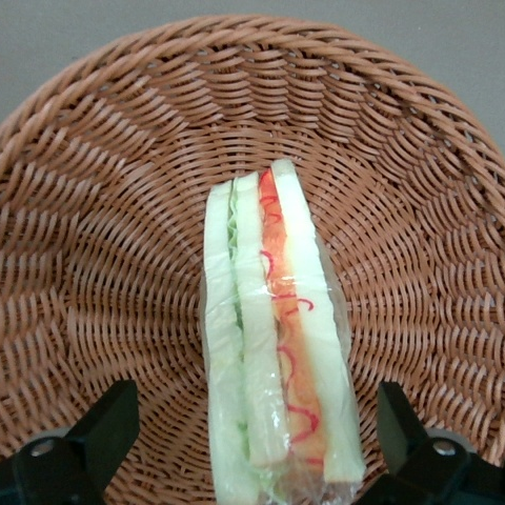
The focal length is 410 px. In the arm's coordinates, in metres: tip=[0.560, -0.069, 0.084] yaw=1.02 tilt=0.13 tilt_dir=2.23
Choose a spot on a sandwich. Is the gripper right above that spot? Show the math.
Sandwich: pixel (279, 348)
Spot straight below the gripper: (260, 388)
Offset right in the image ≈ 0.007 m
Offset up in the image ≈ 0.022 m
Image right, in the arm's axes = (cos(yaw), sin(yaw)) = (cos(1.02), sin(1.02)) = (0.523, 0.852)
Image up, in the arm's axes = (-sin(yaw), cos(yaw)) = (-0.852, 0.523)
Move = offset right · image right + offset up · image up = 0.007 · (0.523, 0.852) + 0.022 · (-0.852, 0.523) = (-0.015, 0.017) m
Target = tip + move = (0.560, -0.069) + (-0.015, 0.017) = (0.545, -0.052) m
Length of the move = √((-0.015)² + 0.017²) = 0.023 m
Lined up (within 0.02 m)? 0.023 ≥ 0.02, so no
